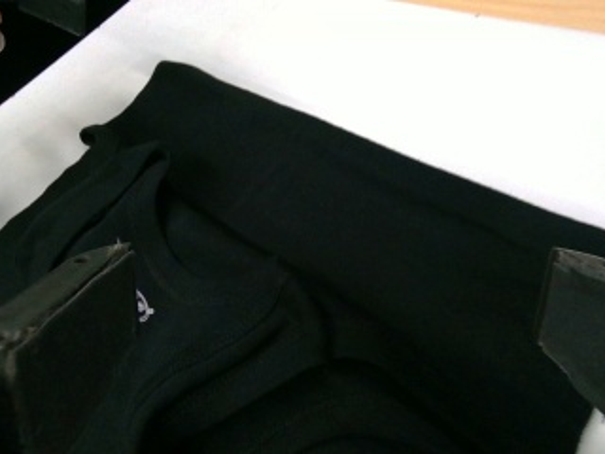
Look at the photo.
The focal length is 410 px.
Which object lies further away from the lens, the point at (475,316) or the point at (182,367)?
The point at (182,367)
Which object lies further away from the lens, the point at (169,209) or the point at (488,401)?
The point at (169,209)
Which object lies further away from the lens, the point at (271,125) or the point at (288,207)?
The point at (271,125)
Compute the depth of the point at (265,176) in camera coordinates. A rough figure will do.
254mm
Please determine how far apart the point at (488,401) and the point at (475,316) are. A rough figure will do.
34mm
